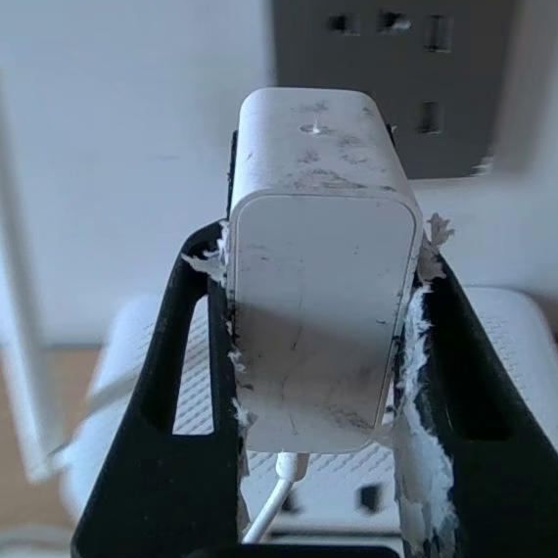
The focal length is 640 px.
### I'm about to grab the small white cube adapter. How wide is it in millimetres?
Roughly 29 mm.

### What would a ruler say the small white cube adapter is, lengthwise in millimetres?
Roughly 69 mm.

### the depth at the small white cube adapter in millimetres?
Roughly 97 mm.

